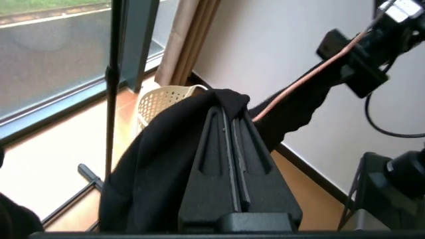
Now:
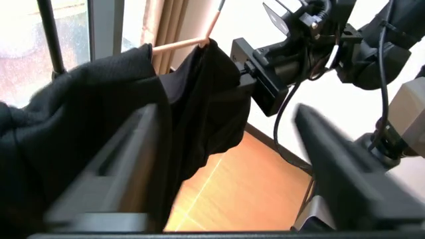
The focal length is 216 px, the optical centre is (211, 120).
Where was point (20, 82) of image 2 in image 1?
[53, 75]
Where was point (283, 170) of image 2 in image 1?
[298, 181]
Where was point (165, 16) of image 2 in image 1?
[196, 20]
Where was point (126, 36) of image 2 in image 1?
[155, 38]
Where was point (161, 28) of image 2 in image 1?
[190, 31]
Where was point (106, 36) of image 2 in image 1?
[137, 36]
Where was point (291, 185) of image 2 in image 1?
[306, 197]
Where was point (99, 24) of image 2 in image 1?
[132, 24]
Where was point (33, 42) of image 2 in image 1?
[70, 37]
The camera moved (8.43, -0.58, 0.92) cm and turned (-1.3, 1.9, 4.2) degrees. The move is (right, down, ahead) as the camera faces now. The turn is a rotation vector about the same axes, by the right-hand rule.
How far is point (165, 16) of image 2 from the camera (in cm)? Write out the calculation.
Match in image 1: (196, 20)
Lens distortion: small
Corrected for the turn = (196, 20) rotated by (1.3, -1.9, -4.2) degrees = (181, 15)
Disparity in x = 181 − 165 = 16 px
Pixels from centre = 181 − 211 = -30 px
Depth = (focal length × move right − pixels from centre × move ahead) ÷ disparity = (216 × 8.43 − (-30) × 0.92) ÷ 16 = (1820.88 − (-27.6)) ÷ 16 = 1848.48 ÷ 16 = 115.5 cm
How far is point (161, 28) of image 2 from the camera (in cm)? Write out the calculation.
Match in image 1: (190, 31)
Lens distortion: small
Corrected for the turn = (190, 31) rotated by (1.3, -1.9, -4.2) degrees = (176, 27)
Disparity in x = 176 − 161 = 15 px
Pixels from centre = 176 − 211 = -35 px
Depth = (focal length × move right − pixels from centre × move ahead) ÷ disparity = (216 × 8.43 − (-35) × 0.92) ÷ 15 = (1820.88 − (-32.2)) ÷ 15 = 1853.08 ÷ 15 = 123.5 cm
